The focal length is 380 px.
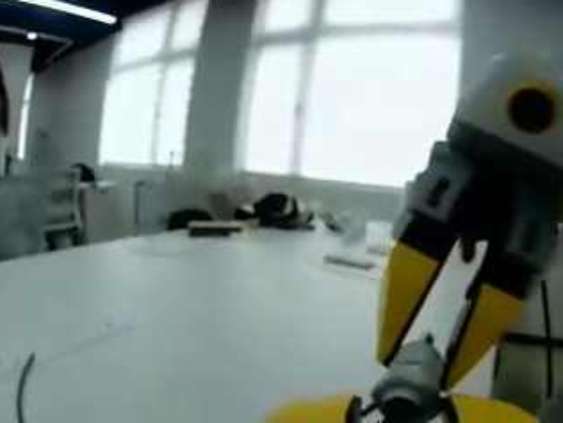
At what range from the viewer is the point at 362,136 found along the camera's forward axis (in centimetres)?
247.9

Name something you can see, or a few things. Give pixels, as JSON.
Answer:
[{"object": "small grey cable gland", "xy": [410, 377]}]

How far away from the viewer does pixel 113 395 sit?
16.27 inches

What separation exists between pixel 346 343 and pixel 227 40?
2980mm

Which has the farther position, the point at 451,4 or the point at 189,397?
the point at 451,4

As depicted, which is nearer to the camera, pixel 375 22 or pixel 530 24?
pixel 530 24

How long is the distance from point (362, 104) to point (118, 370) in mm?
2331

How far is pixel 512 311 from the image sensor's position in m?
0.132

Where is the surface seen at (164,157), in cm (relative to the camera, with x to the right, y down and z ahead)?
(-111.9, -49.0, 340.9)

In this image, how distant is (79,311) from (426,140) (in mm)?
2184

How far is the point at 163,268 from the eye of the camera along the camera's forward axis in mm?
968

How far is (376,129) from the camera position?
2420 millimetres

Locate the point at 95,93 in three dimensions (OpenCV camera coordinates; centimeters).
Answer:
(-232.3, -135.3, 397.7)

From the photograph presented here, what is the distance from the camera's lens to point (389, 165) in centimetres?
239.9

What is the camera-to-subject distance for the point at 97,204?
297.8 centimetres

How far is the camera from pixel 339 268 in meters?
1.060

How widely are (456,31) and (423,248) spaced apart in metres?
2.495

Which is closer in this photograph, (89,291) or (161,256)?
(89,291)
